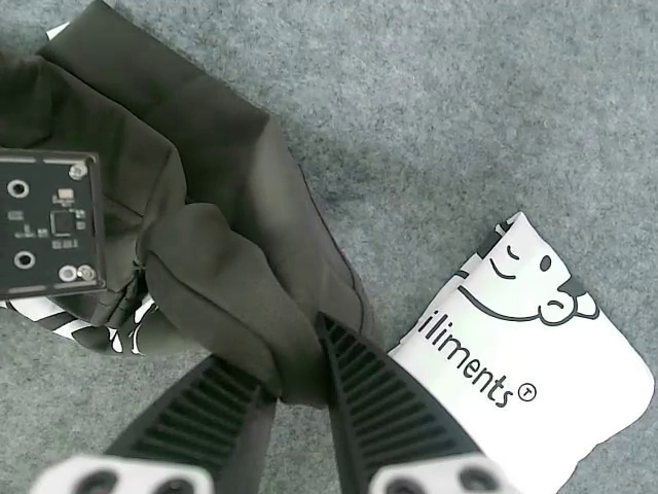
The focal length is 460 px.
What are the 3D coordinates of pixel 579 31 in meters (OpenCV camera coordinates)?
(0.161, -0.145, 0.312)

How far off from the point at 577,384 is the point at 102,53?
13.70 inches

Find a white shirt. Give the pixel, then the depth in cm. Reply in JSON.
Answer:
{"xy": [535, 382], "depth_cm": 30.8}

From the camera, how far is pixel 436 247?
302 mm

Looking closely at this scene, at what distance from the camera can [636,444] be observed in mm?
344

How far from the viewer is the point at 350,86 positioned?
28.2 centimetres

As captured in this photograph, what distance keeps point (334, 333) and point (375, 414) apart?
0.03 metres

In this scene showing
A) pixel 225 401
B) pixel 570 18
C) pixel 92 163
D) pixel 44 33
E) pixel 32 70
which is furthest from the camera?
pixel 570 18

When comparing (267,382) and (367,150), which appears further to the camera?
(367,150)

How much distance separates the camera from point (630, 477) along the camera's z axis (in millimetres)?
345

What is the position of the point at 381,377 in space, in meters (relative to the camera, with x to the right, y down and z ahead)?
(0.010, 0.029, 0.104)

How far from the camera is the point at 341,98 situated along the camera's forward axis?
0.924ft

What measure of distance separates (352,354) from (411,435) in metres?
0.03

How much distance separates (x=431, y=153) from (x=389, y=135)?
0.099 ft

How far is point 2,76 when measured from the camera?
0.20 meters

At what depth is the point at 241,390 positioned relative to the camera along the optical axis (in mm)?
100

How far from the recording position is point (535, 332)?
0.31 meters

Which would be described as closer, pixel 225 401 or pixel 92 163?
pixel 225 401
